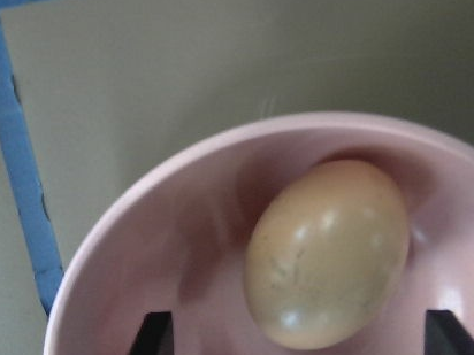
Where along the depth axis is the egg, counting from the camera in cm? Tell me briefly.
=> Maybe 14.6 centimetres.
Check whether the width of the egg is under 7 centimetres. (yes/no)
=> yes
